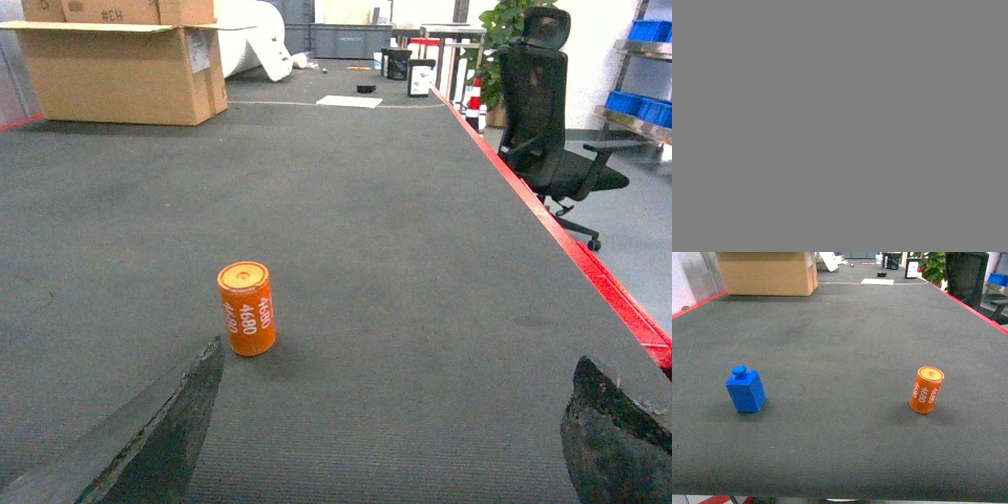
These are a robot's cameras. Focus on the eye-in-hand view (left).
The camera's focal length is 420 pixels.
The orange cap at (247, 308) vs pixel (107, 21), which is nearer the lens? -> orange cap at (247, 308)
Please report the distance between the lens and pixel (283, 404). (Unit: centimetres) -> 36.2
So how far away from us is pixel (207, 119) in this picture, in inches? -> 49.1
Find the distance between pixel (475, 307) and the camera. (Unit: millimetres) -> 485
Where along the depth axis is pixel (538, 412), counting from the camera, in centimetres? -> 36.1
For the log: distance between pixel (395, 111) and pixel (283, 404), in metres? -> 1.205
